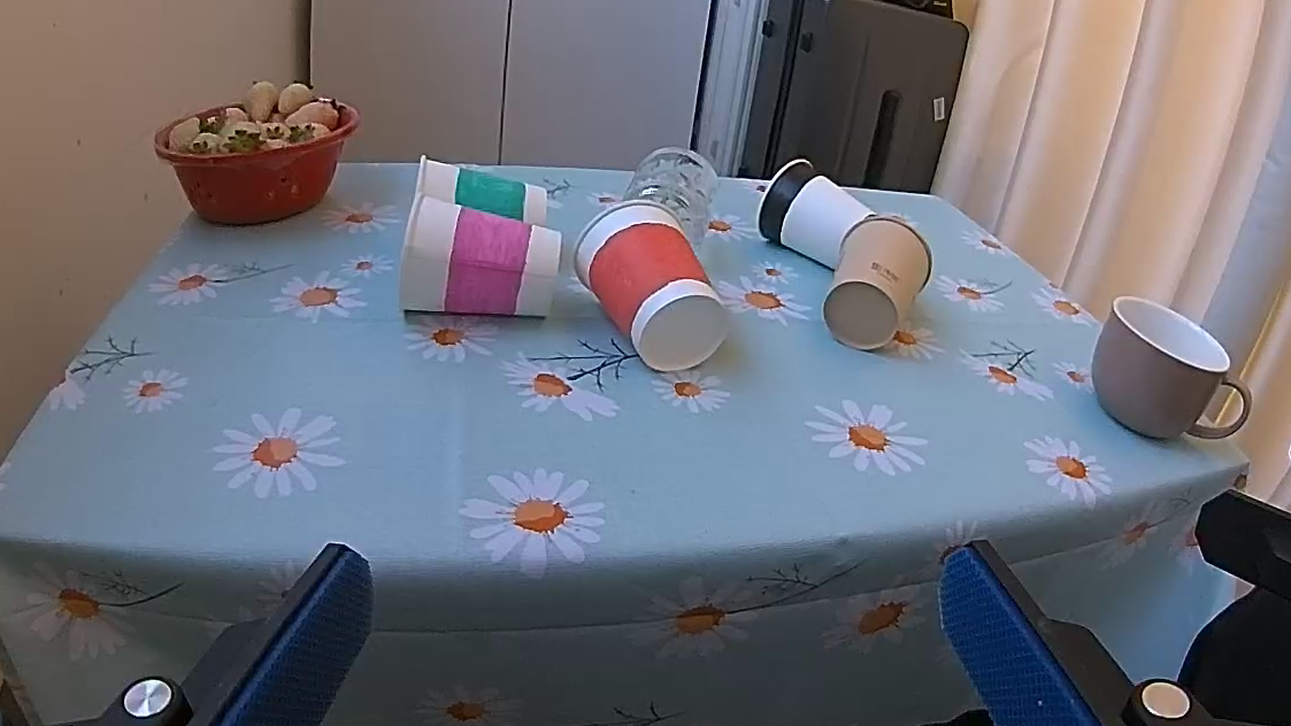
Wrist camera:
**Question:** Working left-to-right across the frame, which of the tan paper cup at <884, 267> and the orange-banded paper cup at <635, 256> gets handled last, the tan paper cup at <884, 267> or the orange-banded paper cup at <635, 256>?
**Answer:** the tan paper cup

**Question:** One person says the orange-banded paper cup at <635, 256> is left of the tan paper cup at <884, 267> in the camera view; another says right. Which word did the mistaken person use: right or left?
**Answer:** right

